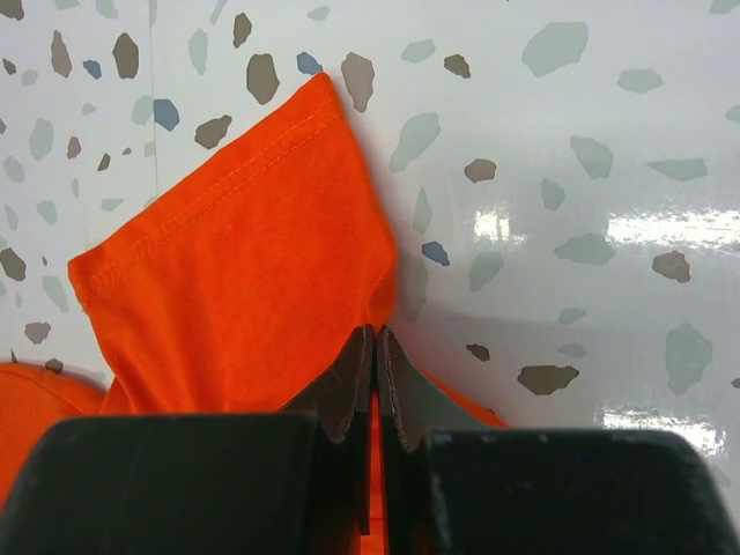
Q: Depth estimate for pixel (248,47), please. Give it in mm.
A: 175 millimetres
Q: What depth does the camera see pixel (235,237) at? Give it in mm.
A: 186 millimetres
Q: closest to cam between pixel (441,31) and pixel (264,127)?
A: pixel (441,31)
